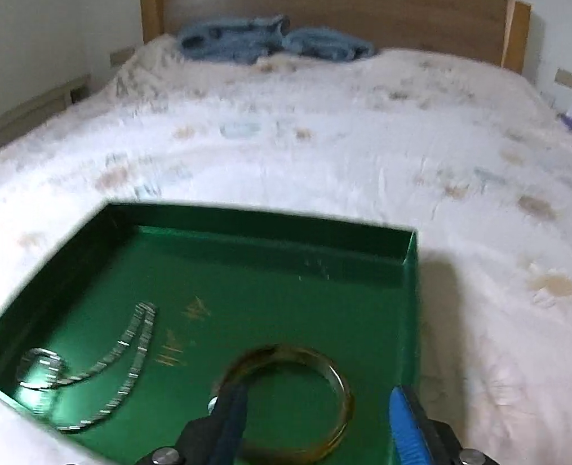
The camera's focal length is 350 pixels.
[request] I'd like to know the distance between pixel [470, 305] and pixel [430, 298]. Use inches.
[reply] That's roughly 1.3 in.
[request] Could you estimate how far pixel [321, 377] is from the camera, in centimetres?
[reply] 19.1 cm from the camera.
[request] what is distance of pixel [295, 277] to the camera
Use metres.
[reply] Pixel [295, 277] sits about 0.266 m away.
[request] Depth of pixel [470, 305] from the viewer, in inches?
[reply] Roughly 8.9 in from the viewpoint.
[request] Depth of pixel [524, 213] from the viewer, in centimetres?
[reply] Its depth is about 34.1 cm.
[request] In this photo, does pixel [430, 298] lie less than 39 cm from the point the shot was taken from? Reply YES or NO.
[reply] YES
